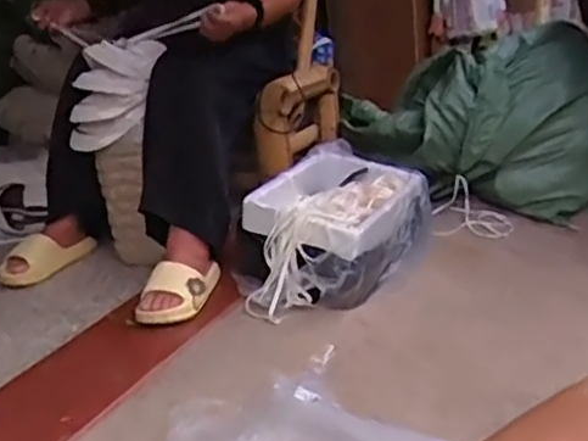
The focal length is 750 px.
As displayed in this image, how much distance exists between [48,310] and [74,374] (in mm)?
286

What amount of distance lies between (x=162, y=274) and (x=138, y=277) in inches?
7.62

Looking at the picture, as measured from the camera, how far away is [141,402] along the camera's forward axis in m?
1.138

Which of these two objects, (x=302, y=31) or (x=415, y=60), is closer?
(x=302, y=31)

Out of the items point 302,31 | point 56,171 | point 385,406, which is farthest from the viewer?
point 302,31

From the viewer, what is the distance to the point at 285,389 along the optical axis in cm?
112.7

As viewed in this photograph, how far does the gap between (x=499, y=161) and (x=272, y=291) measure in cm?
65.1

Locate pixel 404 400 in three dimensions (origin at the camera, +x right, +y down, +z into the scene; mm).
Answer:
(176, 285, 1179)

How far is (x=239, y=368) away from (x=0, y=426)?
360 mm

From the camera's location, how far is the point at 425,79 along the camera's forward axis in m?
1.675

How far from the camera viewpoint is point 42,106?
2.121 meters

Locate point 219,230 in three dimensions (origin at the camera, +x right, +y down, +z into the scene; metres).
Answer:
(-0.144, 0.020, 1.447)

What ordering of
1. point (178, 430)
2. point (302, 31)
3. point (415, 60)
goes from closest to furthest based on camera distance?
1. point (178, 430)
2. point (302, 31)
3. point (415, 60)

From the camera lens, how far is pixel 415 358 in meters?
1.257

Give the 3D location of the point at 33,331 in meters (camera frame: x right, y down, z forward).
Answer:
(-0.476, 0.204, 1.373)

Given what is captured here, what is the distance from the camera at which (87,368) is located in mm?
1224

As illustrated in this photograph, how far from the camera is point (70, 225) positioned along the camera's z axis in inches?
63.88

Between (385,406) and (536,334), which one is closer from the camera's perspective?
(385,406)

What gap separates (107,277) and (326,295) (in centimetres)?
49.5

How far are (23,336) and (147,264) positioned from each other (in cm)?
28.6

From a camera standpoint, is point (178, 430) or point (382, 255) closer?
point (178, 430)

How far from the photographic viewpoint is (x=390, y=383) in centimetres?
120.4

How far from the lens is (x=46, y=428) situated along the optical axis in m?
1.100
